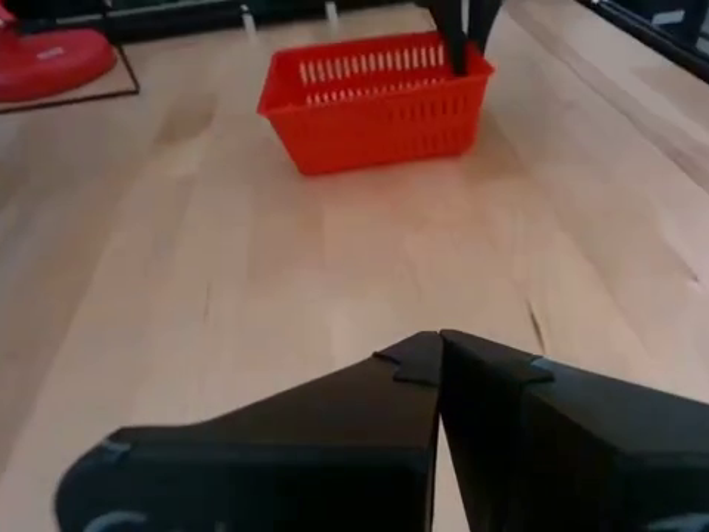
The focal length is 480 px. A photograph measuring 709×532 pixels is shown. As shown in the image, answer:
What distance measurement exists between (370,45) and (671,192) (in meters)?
0.286

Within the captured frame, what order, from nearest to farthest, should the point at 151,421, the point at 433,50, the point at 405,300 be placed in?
the point at 151,421 < the point at 405,300 < the point at 433,50

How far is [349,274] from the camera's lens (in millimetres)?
290

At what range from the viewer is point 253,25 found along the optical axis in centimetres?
72.2

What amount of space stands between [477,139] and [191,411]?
1.009 ft

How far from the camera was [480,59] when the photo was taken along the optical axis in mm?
348

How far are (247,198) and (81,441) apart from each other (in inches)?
7.98

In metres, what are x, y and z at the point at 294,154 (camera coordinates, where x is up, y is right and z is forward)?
(0.085, -0.045, 0.372)

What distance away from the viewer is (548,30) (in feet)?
1.928

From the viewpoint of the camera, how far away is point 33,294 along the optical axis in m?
0.313

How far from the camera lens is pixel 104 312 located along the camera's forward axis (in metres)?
0.290

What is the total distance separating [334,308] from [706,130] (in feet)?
1.117

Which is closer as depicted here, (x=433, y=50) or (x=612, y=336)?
(x=612, y=336)

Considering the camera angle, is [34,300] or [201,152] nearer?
[34,300]

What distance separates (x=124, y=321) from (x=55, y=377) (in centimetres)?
4.3

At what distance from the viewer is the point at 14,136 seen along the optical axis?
52.6 cm

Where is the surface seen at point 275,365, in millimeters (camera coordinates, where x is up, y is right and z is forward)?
(-50, -39, 242)

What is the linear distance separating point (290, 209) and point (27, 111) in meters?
0.421

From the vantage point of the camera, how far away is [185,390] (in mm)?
238

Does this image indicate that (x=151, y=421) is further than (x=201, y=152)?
No

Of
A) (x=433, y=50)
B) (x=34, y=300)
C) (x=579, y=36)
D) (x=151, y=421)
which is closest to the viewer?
(x=151, y=421)

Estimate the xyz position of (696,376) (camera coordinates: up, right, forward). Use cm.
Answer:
(-5.0, 15.6, 20.3)

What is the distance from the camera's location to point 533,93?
45.8 cm
